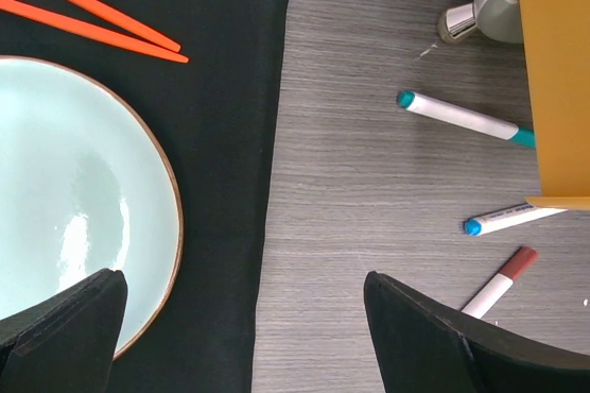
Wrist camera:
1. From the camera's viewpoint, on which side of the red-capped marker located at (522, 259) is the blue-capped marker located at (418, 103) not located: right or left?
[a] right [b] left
[a] right
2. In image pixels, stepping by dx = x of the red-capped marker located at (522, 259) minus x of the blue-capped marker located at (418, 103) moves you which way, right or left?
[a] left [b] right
[b] right
